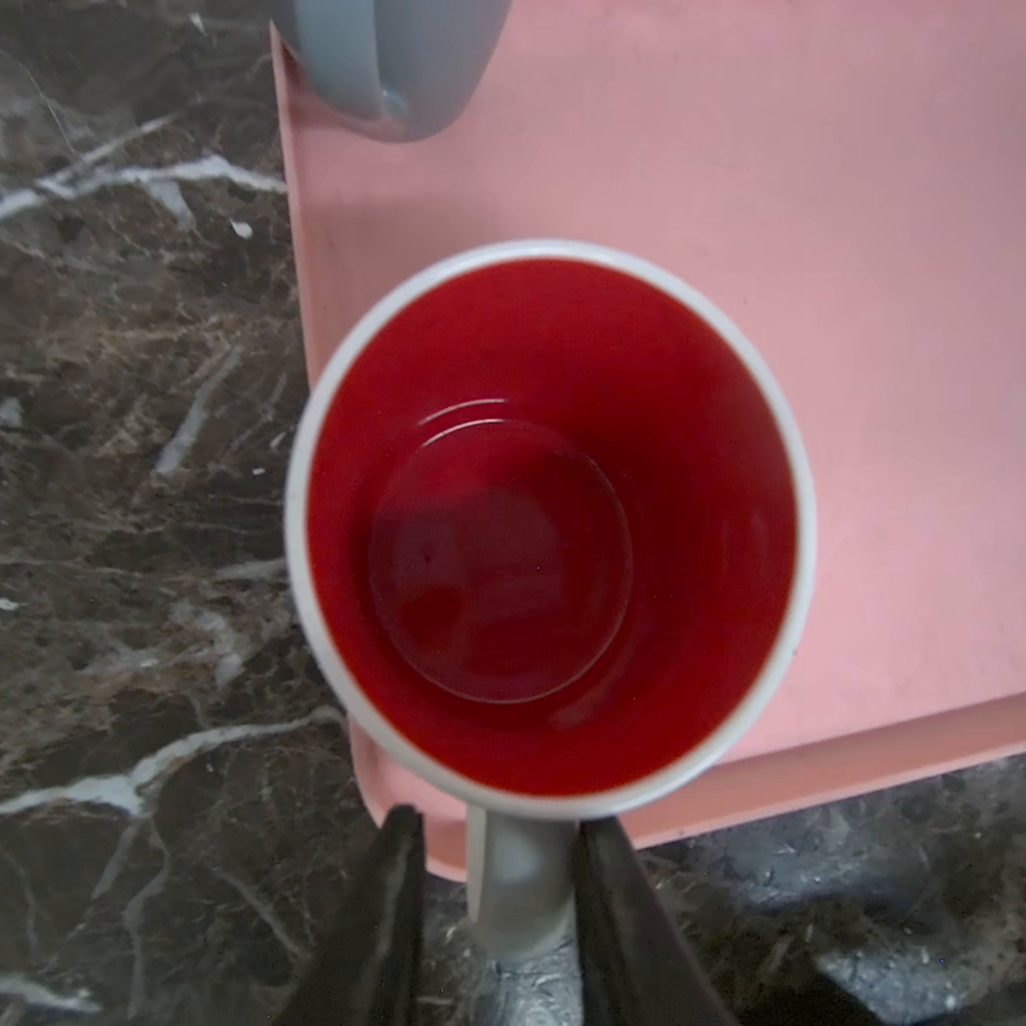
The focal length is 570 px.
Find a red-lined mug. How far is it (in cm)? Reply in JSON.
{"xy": [552, 510], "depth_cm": 17.0}
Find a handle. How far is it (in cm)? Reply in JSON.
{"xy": [518, 852], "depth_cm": 9.1}
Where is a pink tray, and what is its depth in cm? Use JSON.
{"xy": [992, 208], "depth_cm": 21.2}
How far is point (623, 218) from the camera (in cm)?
19.2
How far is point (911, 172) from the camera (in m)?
0.21
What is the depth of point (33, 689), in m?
0.15
